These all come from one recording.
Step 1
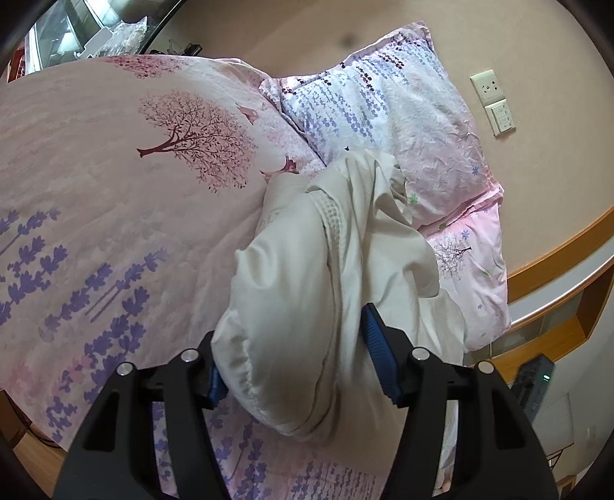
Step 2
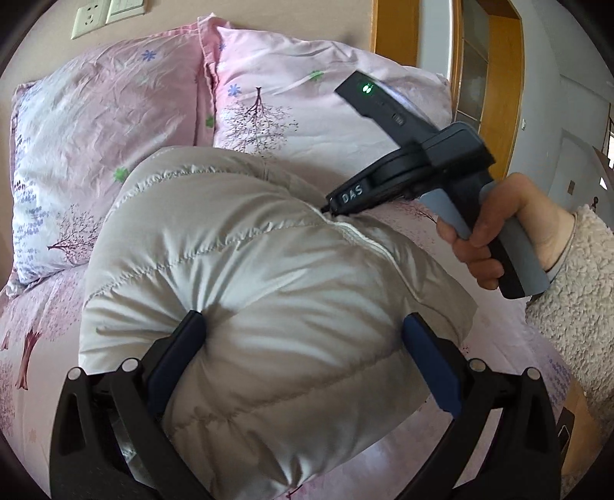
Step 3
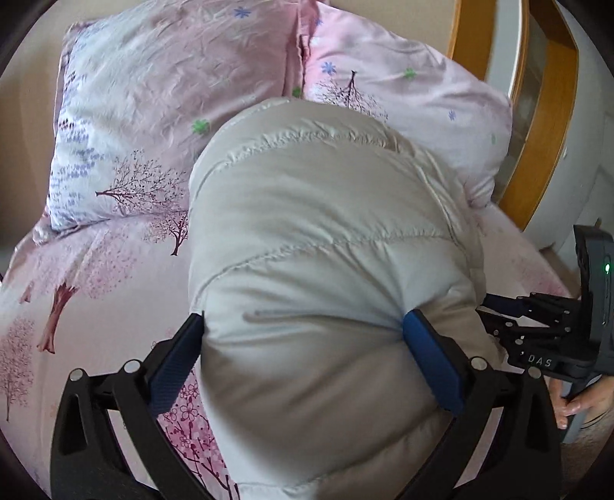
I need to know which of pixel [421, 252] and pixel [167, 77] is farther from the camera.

Pixel [167, 77]

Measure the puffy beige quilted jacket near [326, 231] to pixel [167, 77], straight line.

Approximately 12.6in

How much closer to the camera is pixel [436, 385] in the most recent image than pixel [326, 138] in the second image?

10.7in

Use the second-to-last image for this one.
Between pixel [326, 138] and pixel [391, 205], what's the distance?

Approximately 8.0in

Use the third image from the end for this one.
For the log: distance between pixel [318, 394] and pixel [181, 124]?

Approximately 9.0in

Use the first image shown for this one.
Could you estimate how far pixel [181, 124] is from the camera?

Approximately 6.6in

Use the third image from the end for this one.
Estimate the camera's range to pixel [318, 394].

Approximately 3.9in

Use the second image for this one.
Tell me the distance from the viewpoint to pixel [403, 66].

Approximately 12.8in

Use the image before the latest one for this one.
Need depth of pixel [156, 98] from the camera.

Approximately 9.6in

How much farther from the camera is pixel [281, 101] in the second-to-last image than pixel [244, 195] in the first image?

4.3in

